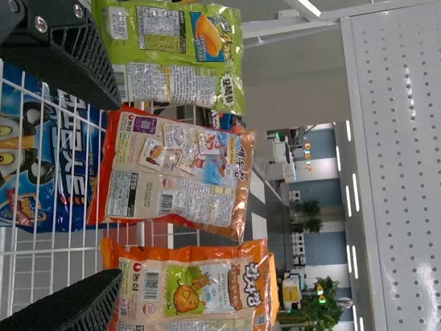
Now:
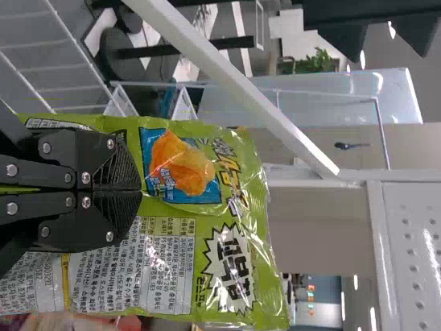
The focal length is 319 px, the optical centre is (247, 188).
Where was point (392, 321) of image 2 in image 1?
[356, 103]
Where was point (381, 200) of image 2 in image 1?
[350, 30]
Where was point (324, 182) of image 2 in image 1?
[311, 23]
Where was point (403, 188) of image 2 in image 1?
[365, 19]
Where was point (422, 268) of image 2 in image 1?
[374, 70]
